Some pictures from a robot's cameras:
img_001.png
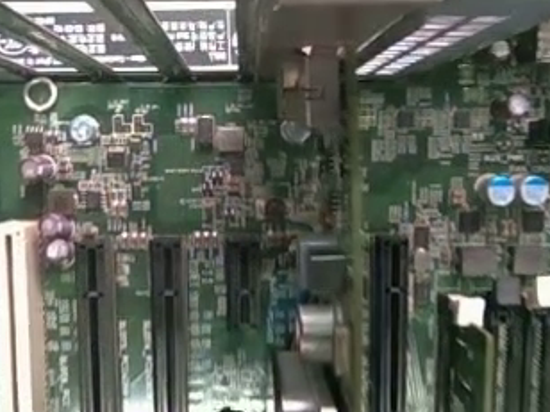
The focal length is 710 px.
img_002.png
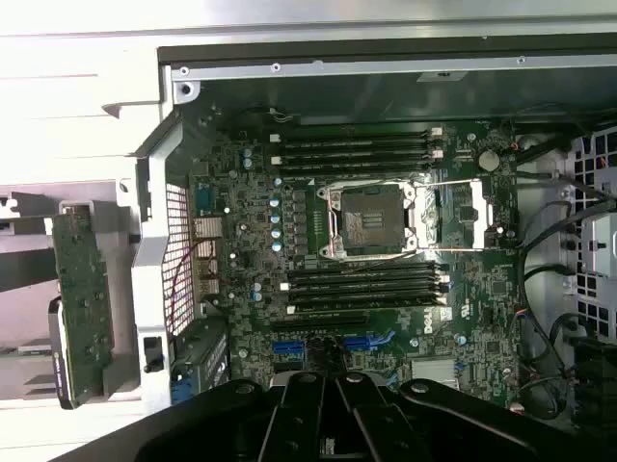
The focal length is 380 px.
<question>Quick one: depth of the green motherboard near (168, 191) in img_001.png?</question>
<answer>About 7.7 in</answer>
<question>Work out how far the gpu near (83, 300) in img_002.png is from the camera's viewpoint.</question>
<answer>About 12.3 in</answer>
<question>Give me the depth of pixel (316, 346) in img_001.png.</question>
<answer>About 5.6 in</answer>
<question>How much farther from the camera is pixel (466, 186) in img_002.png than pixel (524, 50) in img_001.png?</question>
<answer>6.7 in</answer>
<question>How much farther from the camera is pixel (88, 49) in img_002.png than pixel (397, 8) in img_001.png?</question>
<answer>10.6 in</answer>
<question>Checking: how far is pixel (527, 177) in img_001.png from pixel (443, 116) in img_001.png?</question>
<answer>About 1.1 in</answer>
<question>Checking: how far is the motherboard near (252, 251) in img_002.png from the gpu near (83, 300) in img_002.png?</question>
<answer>About 5.8 in</answer>
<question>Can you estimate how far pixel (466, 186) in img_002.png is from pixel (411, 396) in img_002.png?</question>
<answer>About 11.8 in</answer>
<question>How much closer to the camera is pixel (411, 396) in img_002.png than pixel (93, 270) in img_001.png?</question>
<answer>3.6 in</answer>
